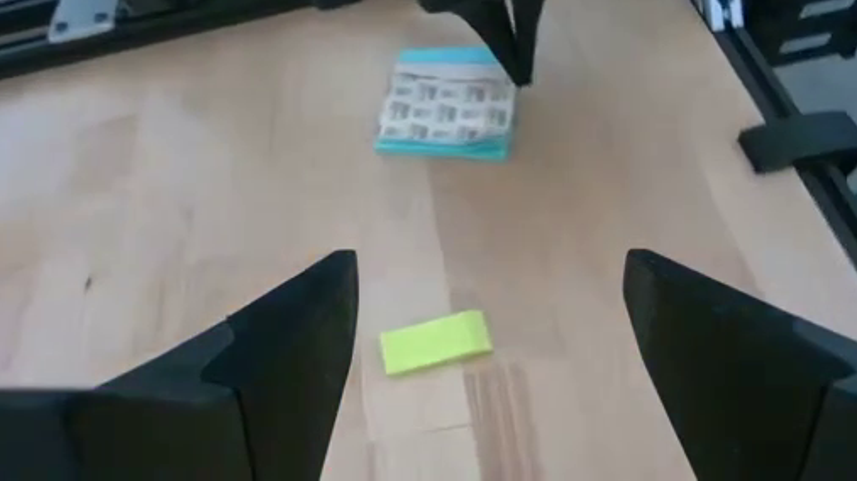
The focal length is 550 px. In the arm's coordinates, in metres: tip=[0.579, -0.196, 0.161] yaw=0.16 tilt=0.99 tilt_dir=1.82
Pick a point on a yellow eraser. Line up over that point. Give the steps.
Yellow eraser: at (436, 342)
Where the gripper would land: (520, 435)
Gap right in the image ≈ -0.035 m
Gap up in the image ≈ 0.040 m
Image right, in the arm's axes = (cos(yaw), sin(yaw)) = (cos(0.16), sin(0.16)) = (0.987, 0.159)
Image up, in the arm's axes = (-sin(yaw), cos(yaw)) = (-0.159, 0.987)
Move = gap right × image right + gap up × image up = -0.035 × (0.987, 0.159) + 0.040 × (-0.159, 0.987) = (-0.041, 0.034) m
New position = tip + move = (0.579, -0.196) + (-0.041, 0.034) = (0.538, -0.162) m
Length of the move = √((-0.041)² + 0.034²) = 0.053 m
Already lined up (within 0.02 m)? 0.053 ≥ 0.02, so no
